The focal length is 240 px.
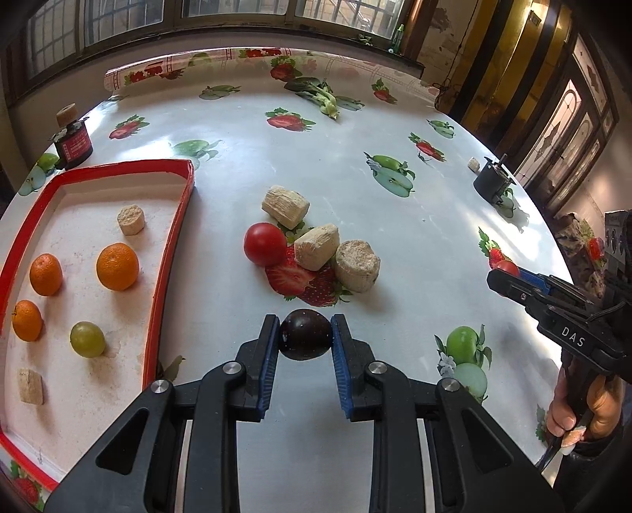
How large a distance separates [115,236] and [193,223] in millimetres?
77

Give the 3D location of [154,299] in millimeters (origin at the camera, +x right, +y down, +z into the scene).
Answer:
(-90, 24, 125)

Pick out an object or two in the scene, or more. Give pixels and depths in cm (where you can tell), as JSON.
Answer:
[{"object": "red-rimmed tray", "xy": [162, 283], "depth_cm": 13.6}, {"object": "dark plum", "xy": [305, 335], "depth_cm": 10.8}, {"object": "green fruit", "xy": [87, 339]}, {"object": "worktop", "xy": [395, 244], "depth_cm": 22.4}]

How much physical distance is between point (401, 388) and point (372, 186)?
24.2cm

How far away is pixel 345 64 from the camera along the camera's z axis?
0.450 meters

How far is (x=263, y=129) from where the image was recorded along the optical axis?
302mm

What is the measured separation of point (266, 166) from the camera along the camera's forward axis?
0.254 m

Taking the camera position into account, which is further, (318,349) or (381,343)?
(381,343)

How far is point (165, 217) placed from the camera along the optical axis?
0.626 ft

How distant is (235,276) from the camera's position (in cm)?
17.6

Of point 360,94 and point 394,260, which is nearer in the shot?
point 394,260

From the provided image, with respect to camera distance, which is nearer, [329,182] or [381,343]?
[381,343]

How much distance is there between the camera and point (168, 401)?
0.059m

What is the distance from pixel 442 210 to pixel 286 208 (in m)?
0.212

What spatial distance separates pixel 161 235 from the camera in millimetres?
180

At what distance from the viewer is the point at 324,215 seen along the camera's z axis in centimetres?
22.6

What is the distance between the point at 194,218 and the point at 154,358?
12.5 centimetres

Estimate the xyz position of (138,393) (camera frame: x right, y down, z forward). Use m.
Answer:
(-0.106, 0.087, 0.113)
